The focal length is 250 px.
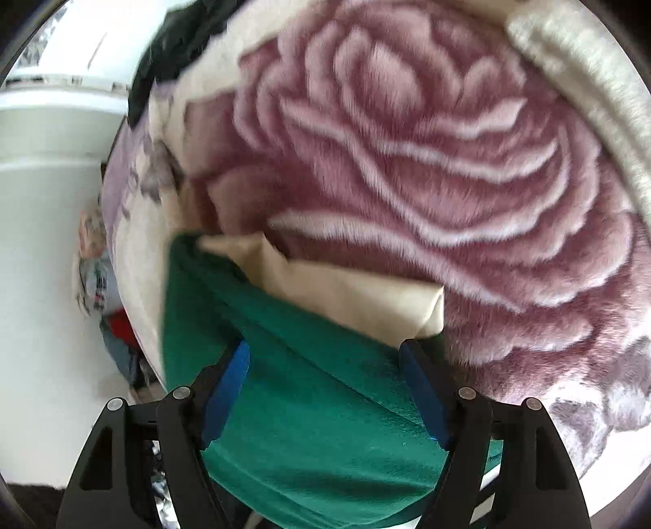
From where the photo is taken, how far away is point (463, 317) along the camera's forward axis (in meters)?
0.191

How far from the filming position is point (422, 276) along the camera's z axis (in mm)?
203

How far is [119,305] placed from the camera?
3.429 ft

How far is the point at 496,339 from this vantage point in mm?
180

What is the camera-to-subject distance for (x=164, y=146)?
0.309 metres

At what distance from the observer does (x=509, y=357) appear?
176 mm

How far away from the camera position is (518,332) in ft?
0.555
